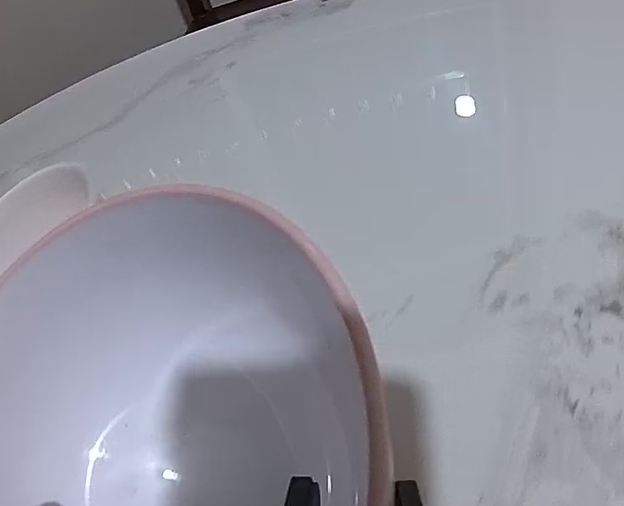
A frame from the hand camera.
How far does the spot at (230, 396) lie from the point of view of this shot? I need it in m. Number only.
0.174
Checking: how far is the spot at (434, 28) from the spot at (50, 478)? I need it in m. Number only.
0.354
how far away is the spot at (8, 325) from the camera in this shot
I need it in m. Number only.
0.150
camera to the spot at (565, 25) distance pls
I need it in m. Number only.
0.314
